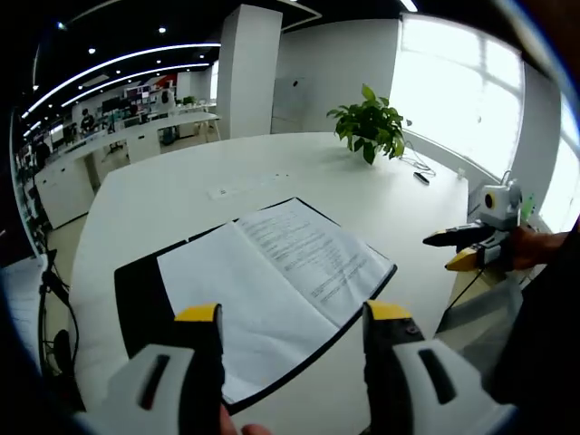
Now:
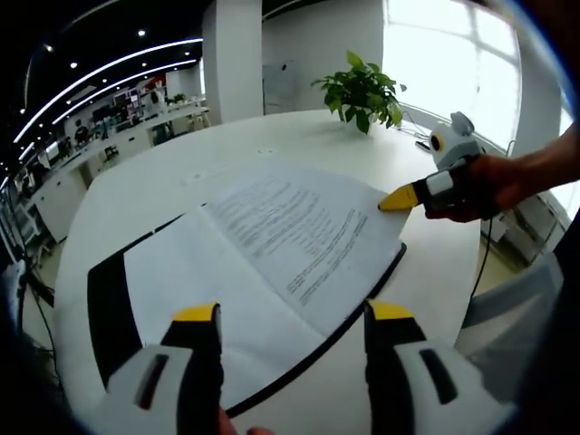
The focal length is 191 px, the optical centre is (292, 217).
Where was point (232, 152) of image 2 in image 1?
[252, 172]
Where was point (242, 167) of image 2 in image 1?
[264, 189]
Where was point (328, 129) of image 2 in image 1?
[337, 155]
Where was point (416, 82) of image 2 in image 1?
[421, 110]
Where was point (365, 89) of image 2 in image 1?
[375, 123]
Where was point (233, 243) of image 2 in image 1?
[266, 258]
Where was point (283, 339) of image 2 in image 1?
[310, 330]
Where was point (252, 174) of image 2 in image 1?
[274, 197]
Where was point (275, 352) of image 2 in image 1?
[305, 340]
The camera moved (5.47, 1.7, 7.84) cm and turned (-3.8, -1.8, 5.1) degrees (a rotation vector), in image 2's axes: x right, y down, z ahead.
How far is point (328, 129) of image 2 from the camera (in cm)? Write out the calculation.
In image 1: (337, 155)
Lens distortion: too large to triangulate
Depth ≈ 79.5 cm
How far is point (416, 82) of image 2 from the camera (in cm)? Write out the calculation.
In image 1: (421, 110)
Lens distortion: too large to triangulate
Depth ≈ 145.2 cm
